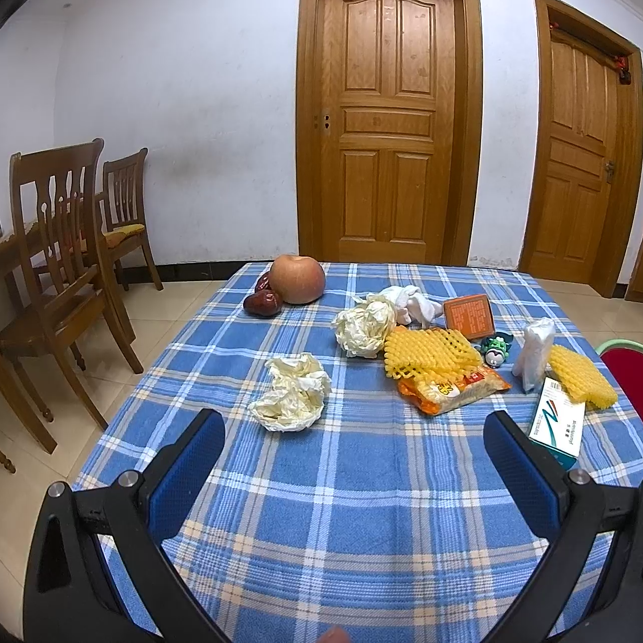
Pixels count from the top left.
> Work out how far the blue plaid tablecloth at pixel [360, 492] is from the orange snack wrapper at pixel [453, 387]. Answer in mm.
120 mm
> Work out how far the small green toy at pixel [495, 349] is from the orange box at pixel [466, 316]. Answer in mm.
49 mm
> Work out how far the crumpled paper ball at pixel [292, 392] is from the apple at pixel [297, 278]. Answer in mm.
193 mm
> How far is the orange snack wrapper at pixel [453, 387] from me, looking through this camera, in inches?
10.0 in
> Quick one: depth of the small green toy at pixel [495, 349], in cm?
30.6 cm
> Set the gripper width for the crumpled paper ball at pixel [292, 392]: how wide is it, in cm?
4.6 cm
